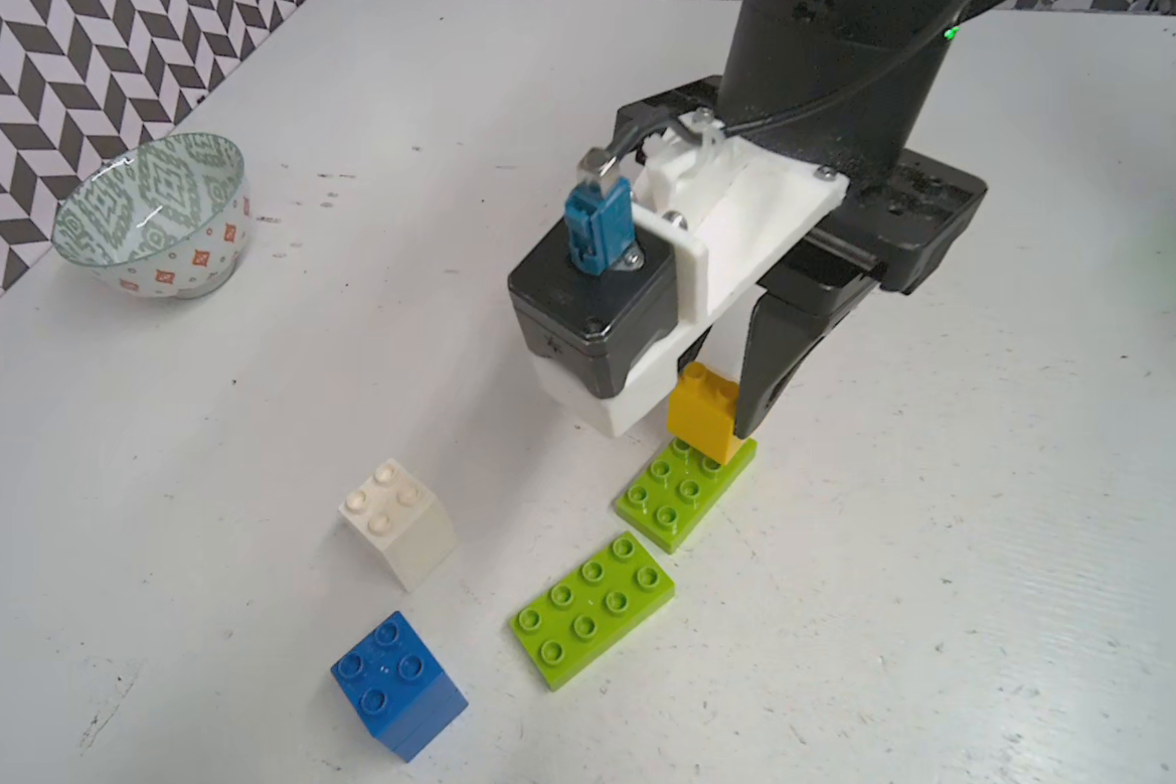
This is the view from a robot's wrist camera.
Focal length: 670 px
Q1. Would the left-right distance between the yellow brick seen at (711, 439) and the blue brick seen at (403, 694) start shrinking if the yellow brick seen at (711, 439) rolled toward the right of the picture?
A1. No.

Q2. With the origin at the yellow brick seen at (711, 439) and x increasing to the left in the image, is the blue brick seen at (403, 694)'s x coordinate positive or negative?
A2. Positive.

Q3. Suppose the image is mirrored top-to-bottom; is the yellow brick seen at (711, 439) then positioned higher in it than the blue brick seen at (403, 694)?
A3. No.

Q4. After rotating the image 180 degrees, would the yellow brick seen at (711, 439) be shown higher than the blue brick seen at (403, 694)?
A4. No.

